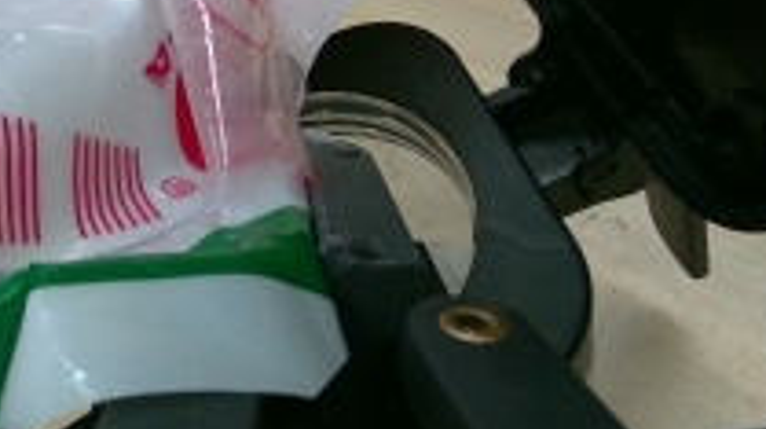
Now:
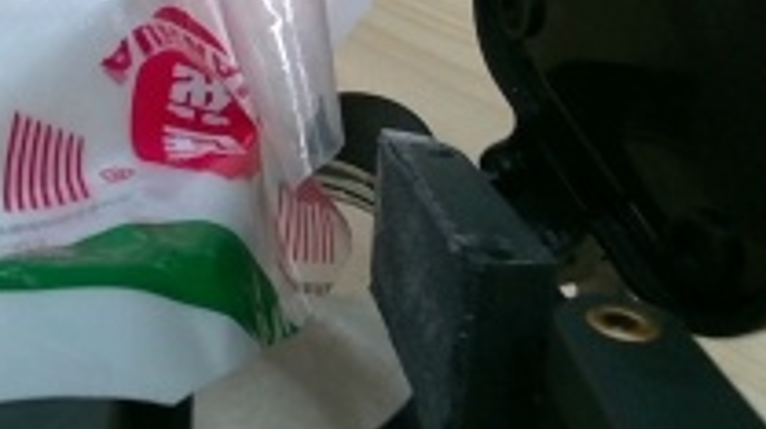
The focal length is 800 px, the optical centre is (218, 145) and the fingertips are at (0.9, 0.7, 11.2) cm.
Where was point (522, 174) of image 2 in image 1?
[553, 84]
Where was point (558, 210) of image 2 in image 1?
[596, 117]
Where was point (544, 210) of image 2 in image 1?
[582, 120]
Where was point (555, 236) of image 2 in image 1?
[592, 146]
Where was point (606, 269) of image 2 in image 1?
[648, 171]
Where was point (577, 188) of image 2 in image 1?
[611, 91]
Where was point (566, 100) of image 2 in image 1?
out of view
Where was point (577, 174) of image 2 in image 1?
[610, 75]
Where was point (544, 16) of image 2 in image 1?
out of view
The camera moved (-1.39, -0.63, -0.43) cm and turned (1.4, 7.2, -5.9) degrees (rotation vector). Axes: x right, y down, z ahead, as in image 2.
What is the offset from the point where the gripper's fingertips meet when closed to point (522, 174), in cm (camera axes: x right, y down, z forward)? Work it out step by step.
Match in image 1: (553, 84)
Lens distortion: small
Without the rotation = (553, 84) rotated by (-1.4, -7.2, 5.9) degrees = (443, 134)
Disparity in x = 443 − 522 = -79 px
Pixels from centre = 443 − 218 = 225 px
Depth = (focal length × move right − pixels from centre × move ahead) ÷ disparity = (800 × (-1.39) − 225 × (-0.43)) ÷ (-79) = (-1112 − (-96.75)) ÷ (-79) = -1015.25 ÷ (-79) = 12.9 cm
Right of the camera = (x − centre x) × depth ÷ focal length = (522 − 218) × 12.9 ÷ 800 = 4.9 cm
Down from the camera = (y − centre y) × depth ÷ focal length = (174 − 145) × 12.9 ÷ 800 = 0.5 cm
From the fingertips = (right, down, depth) − fingertips = (4.9, 0.5, 12.9) − (0.9, 0.7, 11.2) = (4.0, -0.2, 1.7) cm
Between the fingers? no
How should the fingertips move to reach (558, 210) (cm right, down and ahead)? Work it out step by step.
Match in image 1: (596, 117)
Lens distortion: small
Without the rotation = (596, 117) rotated by (-1.4, -7.2, 5.9) degrees = (479, 170)
Disparity in x = 479 − 558 = -79 px
Pixels from centre = 479 − 218 = 261 px
Depth = (focal length × move right − pixels from centre × move ahead) ÷ disparity = (800 × (-1.39) − 261 × (-0.43)) ÷ (-79) = (-1112 − (-112.23)) ÷ (-79) = -999.77 ÷ (-79) = 12.7 cm
Right of the camera = (x − centre x) × depth ÷ focal length = (558 − 218) × 12.7 ÷ 800 = 5.4 cm
Down from the camera = (y − centre y) × depth ÷ focal length = (210 − 145) × 12.7 ÷ 800 = 1.0 cm
From the fingertips = (right, down, depth) − fingertips = (5.4, 1.0, 12.7) − (0.9, 0.7, 11.2) = (4.5, 0.3, 1.5) cm
Between the fingers? maybe
